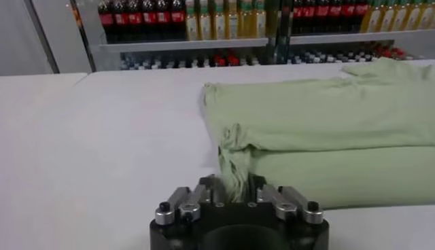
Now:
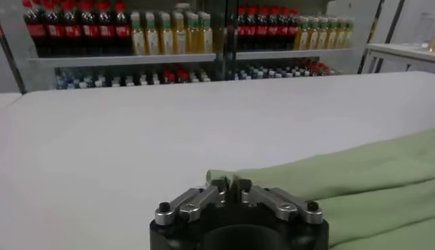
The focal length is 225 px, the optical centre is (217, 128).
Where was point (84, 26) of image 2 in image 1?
[144, 14]
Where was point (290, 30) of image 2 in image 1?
[357, 10]
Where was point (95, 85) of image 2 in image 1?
[151, 68]
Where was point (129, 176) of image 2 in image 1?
[158, 150]
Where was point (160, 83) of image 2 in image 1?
[210, 67]
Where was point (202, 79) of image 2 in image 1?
[252, 65]
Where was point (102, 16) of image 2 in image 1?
[160, 3]
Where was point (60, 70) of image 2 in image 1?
[125, 56]
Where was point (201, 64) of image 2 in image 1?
[253, 49]
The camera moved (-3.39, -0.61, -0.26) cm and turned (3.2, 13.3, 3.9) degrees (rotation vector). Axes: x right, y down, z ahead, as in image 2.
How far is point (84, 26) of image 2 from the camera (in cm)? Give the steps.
In image 1: (144, 14)
Lens distortion: small
With the camera's turn undone = (144, 14) rotated by (-3.2, -13.3, -3.9) degrees = (75, 25)
Parallax in x = 75 - 84 = -9 px, too small to triangulate
Depth by eye ≈ 103.8 cm
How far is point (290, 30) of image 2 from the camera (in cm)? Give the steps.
In image 1: (357, 10)
Lens distortion: small
With the camera's turn undone = (357, 10) rotated by (-3.2, -13.3, -3.9) degrees = (284, 30)
Parallax in x = 284 - 290 = -6 px, too small to triangulate
Depth by eye ≈ 136.4 cm
